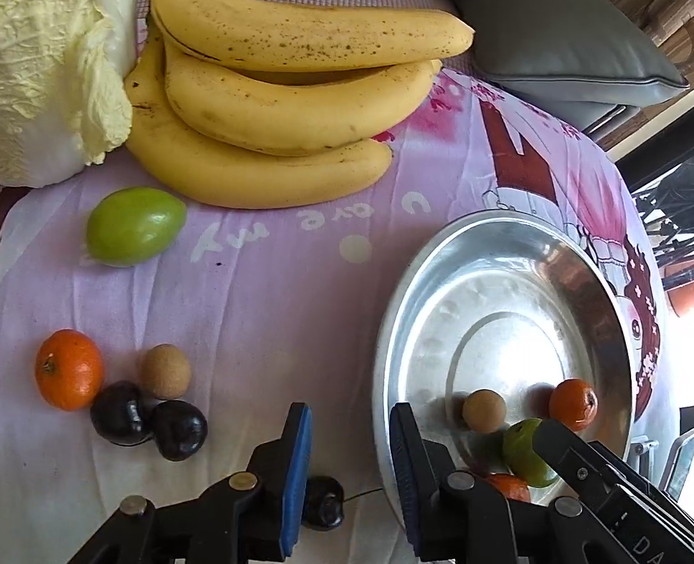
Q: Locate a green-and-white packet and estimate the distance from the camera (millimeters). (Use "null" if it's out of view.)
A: null
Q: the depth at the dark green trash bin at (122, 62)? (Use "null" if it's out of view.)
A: null
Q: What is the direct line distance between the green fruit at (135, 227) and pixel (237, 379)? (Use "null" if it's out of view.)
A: 89 mm.
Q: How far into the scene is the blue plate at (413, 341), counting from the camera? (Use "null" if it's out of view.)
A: null
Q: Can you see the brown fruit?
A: Yes.
